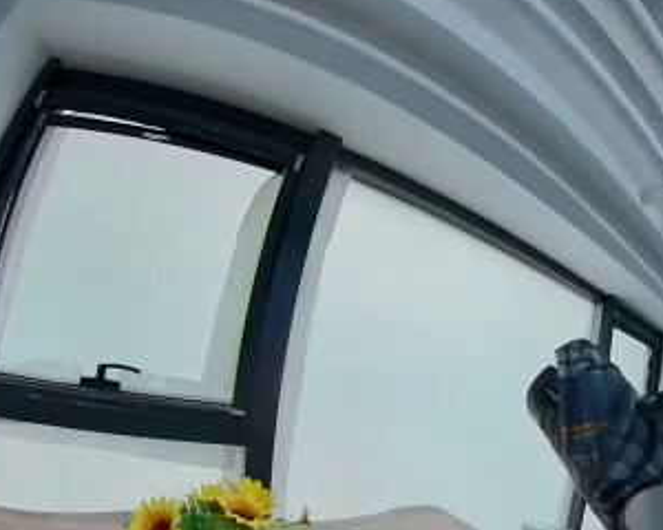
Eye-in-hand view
- the surface at (288, 321) z distance from camera: 95.7 cm
- the surface at (626, 131) range from camera: 81.1 cm
- depth reading for the surface at (308, 206): 104.7 cm
- more distant: the surface at (553, 332) or the umbrella at (611, 429): The surface at (553, 332)
- estimated depth of the surface at (482, 491): 105.2 cm
